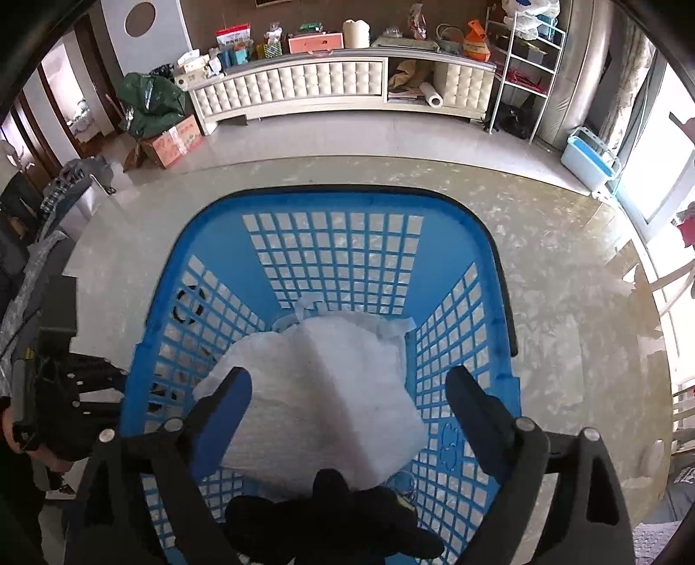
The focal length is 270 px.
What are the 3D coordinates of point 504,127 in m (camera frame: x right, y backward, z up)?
(0.928, -1.159, 1.006)

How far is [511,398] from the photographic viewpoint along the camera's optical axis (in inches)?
3.57

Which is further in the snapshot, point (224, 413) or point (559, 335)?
point (559, 335)

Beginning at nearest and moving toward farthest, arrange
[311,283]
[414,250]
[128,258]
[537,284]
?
[414,250], [311,283], [537,284], [128,258]

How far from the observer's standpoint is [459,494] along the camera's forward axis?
0.106 meters

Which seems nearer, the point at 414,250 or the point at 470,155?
the point at 414,250

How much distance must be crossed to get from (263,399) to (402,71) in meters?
1.678

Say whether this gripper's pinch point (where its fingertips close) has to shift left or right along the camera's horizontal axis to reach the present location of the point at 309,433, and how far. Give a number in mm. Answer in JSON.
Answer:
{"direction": "left", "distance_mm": 22}

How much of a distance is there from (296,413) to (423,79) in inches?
69.96

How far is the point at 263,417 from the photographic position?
0.420 feet

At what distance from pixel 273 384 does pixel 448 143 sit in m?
1.357

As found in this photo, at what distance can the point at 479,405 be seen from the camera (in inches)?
3.00

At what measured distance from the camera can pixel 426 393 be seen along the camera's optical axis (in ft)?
0.619

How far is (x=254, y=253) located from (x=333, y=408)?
11.6 cm

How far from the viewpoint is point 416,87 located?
1179 mm

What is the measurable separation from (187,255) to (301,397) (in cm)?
10.3

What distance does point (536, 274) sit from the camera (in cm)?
26.3

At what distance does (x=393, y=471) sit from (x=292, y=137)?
140.1cm

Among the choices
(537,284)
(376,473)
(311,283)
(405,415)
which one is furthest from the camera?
(537,284)

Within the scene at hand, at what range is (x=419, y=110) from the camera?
3.885 ft

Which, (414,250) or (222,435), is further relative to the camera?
(414,250)

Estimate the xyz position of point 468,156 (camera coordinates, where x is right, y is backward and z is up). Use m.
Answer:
(0.562, -1.049, 0.662)

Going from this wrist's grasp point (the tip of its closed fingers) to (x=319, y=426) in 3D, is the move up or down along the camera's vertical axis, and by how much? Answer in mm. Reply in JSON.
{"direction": "down", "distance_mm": 32}

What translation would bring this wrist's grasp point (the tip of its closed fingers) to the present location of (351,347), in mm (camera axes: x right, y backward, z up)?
(0, -16, 8)

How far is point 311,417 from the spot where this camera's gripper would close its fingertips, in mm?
35

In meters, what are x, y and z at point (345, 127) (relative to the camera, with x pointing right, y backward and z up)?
(-0.021, -1.174, 0.864)

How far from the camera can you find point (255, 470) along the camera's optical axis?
0.116 m
